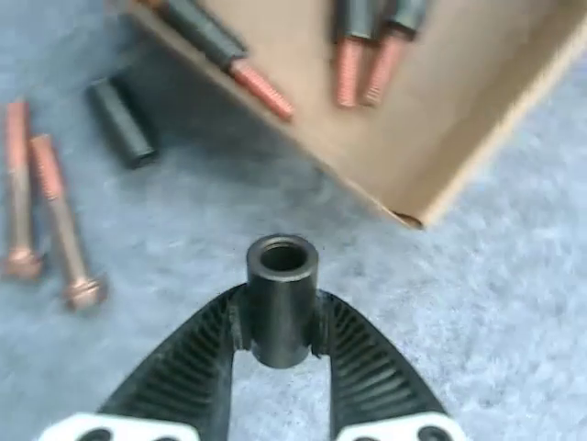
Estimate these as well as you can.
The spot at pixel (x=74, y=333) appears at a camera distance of 18.7 cm.
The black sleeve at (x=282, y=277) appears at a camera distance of 10.2 cm.
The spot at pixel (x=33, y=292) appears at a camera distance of 18.5 cm.
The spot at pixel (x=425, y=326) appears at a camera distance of 19.5 cm.
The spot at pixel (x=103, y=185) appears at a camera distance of 18.3 cm.
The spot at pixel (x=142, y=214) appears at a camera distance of 18.5 cm.
